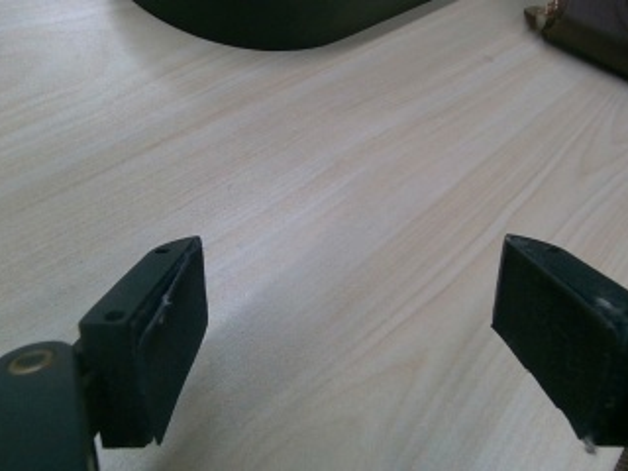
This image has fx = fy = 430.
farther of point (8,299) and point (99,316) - Point (8,299)
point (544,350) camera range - 3.3 inches
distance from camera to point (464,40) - 9.6 inches
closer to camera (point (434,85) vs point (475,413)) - Point (475,413)
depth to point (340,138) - 7.3 inches
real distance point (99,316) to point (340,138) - 5.5 inches
